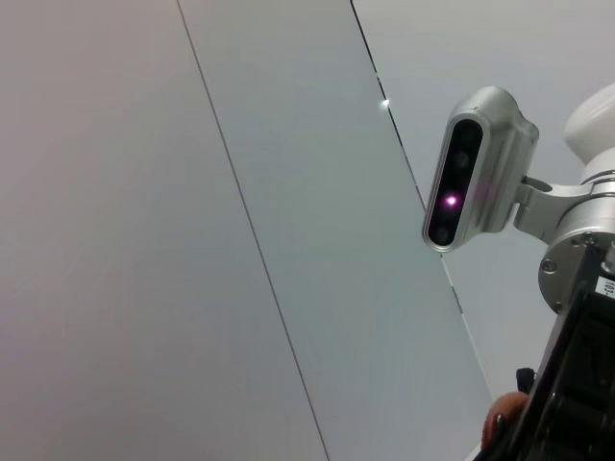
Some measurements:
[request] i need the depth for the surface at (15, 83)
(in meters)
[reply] 0.453 m
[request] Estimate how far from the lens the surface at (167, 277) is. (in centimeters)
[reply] 51.3 cm
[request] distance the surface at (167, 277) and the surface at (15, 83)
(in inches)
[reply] 7.6 in
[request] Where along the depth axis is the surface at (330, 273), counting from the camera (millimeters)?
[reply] 698 mm
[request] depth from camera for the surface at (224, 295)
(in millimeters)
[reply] 558 mm
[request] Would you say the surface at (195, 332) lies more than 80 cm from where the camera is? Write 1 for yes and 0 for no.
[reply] 0
